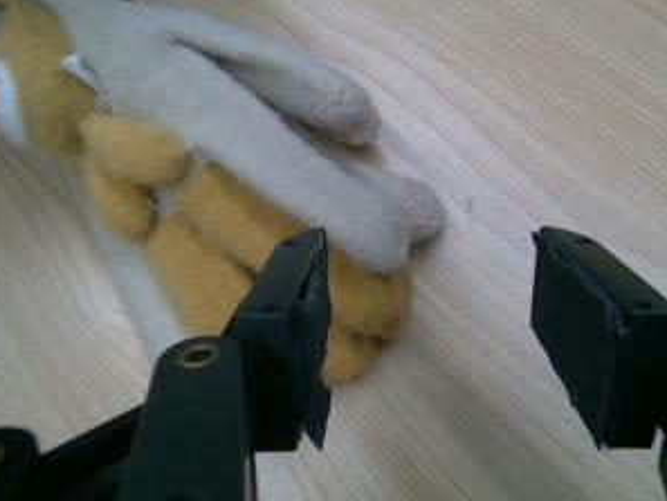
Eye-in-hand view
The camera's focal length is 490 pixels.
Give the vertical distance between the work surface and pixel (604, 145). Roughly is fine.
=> Approximately 0.00 m.
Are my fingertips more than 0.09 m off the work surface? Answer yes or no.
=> No.
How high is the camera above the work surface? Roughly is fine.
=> Approximately 0.15 m.
